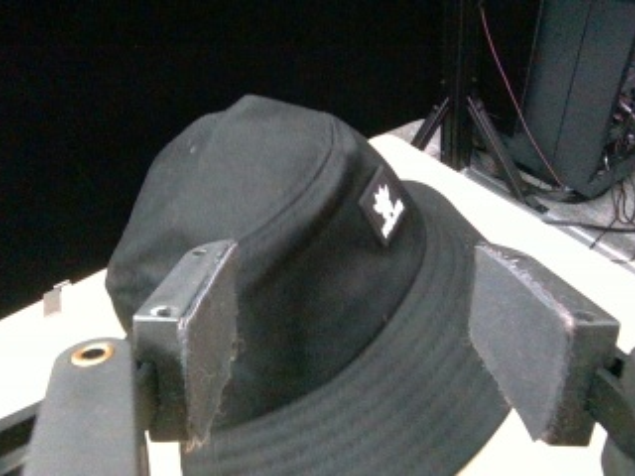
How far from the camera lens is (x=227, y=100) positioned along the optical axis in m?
1.171

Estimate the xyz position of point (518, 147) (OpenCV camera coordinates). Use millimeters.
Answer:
(689, -310, 1482)

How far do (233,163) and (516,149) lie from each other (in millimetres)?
1508

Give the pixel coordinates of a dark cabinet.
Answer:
(586, 90)

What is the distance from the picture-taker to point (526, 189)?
59.98 inches

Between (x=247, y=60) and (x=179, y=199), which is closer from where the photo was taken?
(x=179, y=199)

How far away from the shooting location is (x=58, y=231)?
3.729 feet

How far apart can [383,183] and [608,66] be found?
1225 millimetres

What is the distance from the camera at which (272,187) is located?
18.9cm

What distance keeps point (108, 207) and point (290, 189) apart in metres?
1.129

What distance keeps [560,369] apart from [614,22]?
132.8 centimetres

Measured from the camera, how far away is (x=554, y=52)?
1.210 meters

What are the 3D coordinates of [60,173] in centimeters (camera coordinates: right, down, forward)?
(-63.9, -16.1, 105.8)

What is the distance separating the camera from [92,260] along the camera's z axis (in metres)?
1.236

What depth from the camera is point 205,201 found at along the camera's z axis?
7.41 inches

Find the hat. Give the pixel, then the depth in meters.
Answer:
(288, 258), 0.187 meters

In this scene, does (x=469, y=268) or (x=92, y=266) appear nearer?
(x=469, y=268)

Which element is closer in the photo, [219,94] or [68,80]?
[68,80]

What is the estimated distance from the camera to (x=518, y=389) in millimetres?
84
